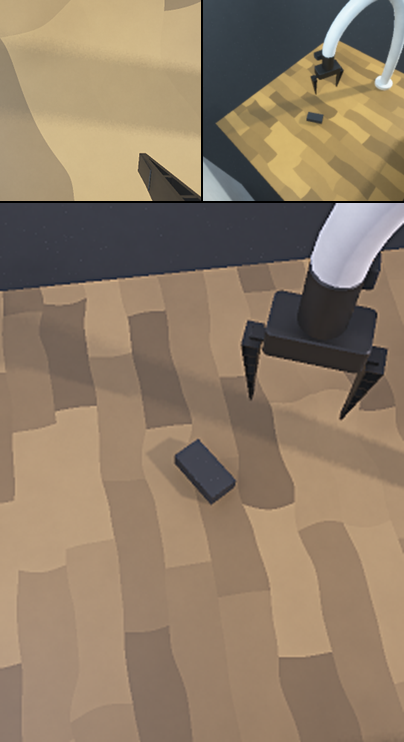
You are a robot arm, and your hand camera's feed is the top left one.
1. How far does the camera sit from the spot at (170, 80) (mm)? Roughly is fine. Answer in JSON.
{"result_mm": 266}
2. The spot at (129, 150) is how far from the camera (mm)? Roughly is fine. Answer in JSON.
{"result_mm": 273}
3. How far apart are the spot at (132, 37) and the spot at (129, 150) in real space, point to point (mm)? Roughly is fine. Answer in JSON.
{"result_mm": 94}
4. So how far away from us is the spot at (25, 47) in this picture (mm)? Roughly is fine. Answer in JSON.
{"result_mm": 240}
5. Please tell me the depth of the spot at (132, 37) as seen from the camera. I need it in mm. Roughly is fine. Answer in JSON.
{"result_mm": 253}
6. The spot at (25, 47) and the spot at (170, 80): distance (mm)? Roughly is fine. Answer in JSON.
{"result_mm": 119}
